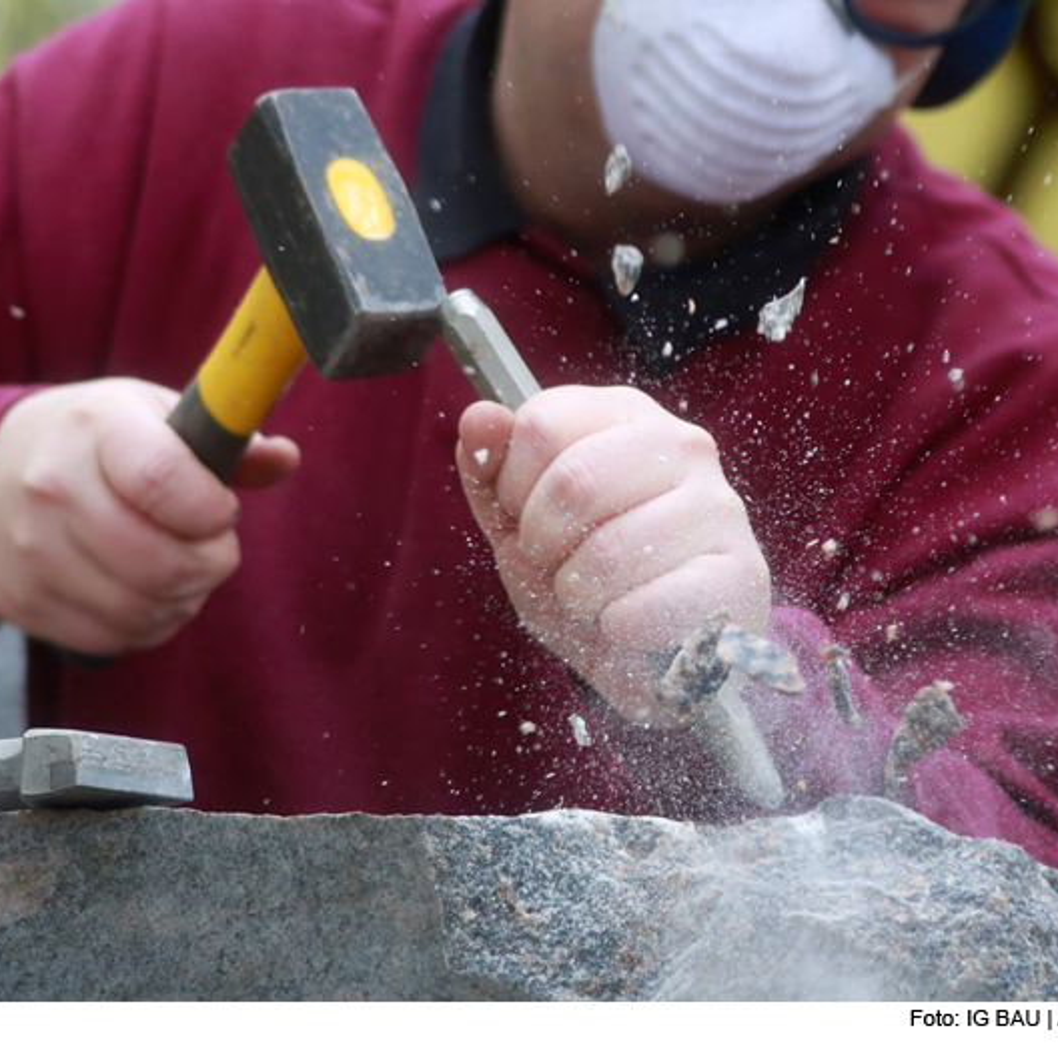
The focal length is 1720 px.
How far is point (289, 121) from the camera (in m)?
0.539
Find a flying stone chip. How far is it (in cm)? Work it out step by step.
Position in the image: (696, 670)
Edge pixels: (674, 714), (724, 610)
Span in the image = sqrt((724 - 674)**2 + (714 - 610)**2) = 115 px
Physical span ~ 3.2 cm
Depth = focal length * physical span / span in the image = 1720 * 3.2 / 115 = 47.9 cm
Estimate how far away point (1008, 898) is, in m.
0.451
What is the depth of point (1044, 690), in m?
0.590
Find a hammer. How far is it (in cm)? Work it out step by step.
Position in the image: (327, 281)
Edge pixels: (107, 662), (359, 97)
Span in the image = sqrt((359 - 107)**2 + (662 - 97)**2) = 619 px
Physical span ~ 19.4 cm
Depth = focal length * physical span / span in the image = 1720 * 19.4 / 619 = 53.9 cm
